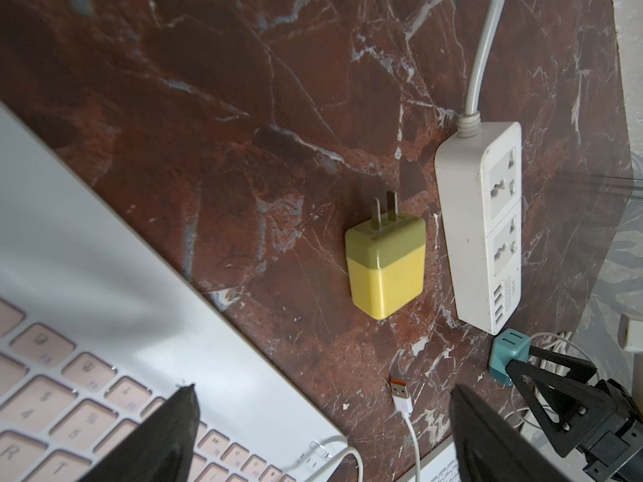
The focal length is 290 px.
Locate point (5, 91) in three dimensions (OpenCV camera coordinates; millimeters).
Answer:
(-85, -38, 77)

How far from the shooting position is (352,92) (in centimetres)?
13.9

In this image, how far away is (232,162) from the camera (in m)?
0.115

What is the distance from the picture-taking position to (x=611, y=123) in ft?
1.272

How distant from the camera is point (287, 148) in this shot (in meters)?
0.127

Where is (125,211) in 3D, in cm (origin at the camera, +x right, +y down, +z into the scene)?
(-6.7, -0.9, 9.9)

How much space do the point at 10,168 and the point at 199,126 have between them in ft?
0.172

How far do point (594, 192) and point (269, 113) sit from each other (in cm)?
52.3

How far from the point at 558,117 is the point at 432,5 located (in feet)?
0.715

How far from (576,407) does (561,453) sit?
4.2 centimetres

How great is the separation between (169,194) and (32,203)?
36 mm

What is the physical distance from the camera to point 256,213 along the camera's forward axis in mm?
126

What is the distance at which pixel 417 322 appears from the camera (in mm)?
225

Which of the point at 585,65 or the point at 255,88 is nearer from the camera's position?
the point at 255,88

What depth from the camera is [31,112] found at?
0.265 feet

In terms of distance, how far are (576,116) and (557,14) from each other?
0.120 meters

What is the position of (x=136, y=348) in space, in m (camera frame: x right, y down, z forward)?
(-0.070, 0.038, 0.109)

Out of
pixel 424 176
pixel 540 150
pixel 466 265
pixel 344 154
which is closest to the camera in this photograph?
pixel 344 154

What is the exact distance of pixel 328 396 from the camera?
0.607ft

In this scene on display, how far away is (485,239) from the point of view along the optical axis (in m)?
0.191

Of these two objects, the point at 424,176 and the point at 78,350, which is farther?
the point at 424,176

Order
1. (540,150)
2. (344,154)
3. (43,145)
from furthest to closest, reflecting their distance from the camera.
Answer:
(540,150)
(344,154)
(43,145)

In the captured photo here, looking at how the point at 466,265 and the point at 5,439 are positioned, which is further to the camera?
the point at 466,265
